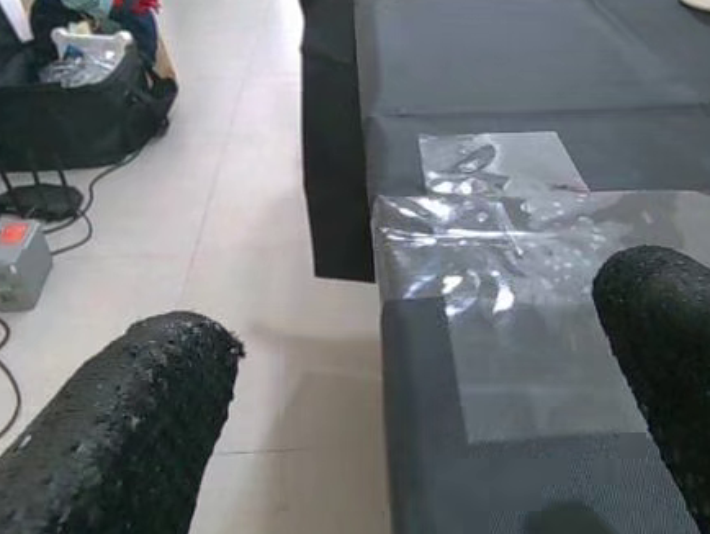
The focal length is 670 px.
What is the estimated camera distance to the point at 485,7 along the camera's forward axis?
43.3 centimetres

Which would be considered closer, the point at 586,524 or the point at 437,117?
the point at 586,524

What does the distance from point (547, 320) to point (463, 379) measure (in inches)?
1.29

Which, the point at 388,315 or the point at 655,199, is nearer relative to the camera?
the point at 388,315

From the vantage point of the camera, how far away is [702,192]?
0.24 m

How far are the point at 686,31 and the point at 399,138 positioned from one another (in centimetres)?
21.2

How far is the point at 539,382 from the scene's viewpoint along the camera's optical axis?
0.17 metres

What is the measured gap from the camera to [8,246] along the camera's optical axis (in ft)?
4.53

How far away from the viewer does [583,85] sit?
0.32m

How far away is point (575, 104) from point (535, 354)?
0.576 ft

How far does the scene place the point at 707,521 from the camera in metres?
0.08

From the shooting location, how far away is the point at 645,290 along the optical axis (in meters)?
0.09

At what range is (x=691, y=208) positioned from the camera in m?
0.23

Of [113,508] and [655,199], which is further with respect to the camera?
[655,199]

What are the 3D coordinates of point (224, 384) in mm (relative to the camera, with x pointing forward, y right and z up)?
(102, -20, -18)

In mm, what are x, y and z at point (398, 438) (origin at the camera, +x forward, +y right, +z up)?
(159, 10, -41)

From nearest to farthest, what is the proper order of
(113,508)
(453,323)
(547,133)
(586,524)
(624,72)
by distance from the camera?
(113,508) → (586,524) → (453,323) → (547,133) → (624,72)

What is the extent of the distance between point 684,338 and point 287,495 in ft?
3.24

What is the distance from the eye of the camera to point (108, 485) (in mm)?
65

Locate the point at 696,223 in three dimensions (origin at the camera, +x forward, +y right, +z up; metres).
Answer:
(0.218, 0.114, 0.014)

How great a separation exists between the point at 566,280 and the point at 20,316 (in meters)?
1.38

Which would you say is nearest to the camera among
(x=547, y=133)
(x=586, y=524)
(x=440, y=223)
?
(x=586, y=524)

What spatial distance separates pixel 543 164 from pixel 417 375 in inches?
4.93
